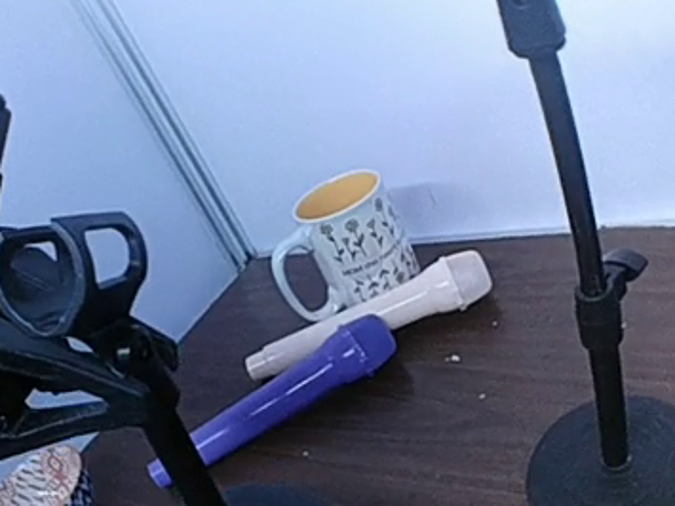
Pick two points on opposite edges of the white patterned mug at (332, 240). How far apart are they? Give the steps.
Actual size ≈ 11.7 cm
Opposite edges: (310, 191), (361, 302)
Size in pixels = √((361 - 310)² + (302 - 191)²) = 122 px
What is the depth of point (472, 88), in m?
0.560
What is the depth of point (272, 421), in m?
0.527
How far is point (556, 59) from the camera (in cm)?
20.7
